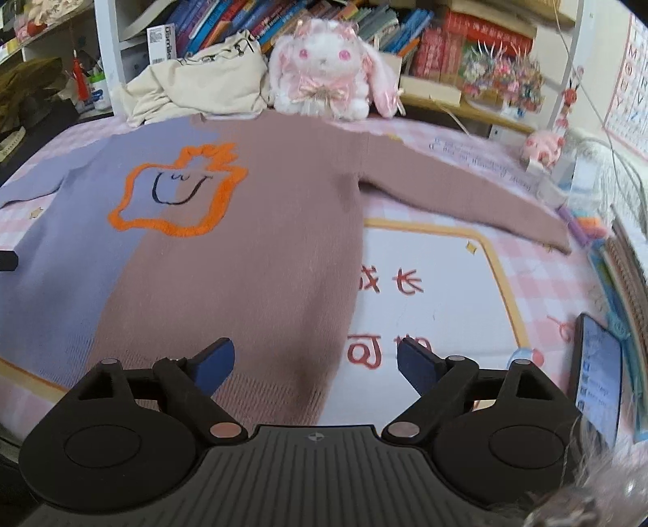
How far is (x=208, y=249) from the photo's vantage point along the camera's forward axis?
24.2 cm

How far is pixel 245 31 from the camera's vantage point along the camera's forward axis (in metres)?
0.441

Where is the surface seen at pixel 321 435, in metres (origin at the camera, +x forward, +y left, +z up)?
(0.056, -0.002, -0.034)

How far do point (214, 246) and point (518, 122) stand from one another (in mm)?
647

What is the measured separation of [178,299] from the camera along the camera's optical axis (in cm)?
20.8

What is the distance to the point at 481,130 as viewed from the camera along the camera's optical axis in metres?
0.724

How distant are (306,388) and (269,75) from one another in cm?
49.6

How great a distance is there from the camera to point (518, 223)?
0.299 meters

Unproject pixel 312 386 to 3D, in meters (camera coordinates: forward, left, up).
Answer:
(0.175, 0.001, -0.070)

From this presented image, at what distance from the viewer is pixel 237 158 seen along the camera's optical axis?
0.342 m

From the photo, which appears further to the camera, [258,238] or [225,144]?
[225,144]

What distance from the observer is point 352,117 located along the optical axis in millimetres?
447

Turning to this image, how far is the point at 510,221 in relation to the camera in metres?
0.299

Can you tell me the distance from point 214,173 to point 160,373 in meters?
0.283

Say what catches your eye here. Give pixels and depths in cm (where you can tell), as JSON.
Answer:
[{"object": "phone", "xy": [600, 377]}, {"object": "plush rabbit", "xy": [324, 69], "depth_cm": 38.7}, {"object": "pink sleeve", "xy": [466, 195], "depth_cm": 32.5}]

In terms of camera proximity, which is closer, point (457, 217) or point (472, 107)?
point (457, 217)

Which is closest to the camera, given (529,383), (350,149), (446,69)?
(529,383)

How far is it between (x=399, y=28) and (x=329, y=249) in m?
0.509
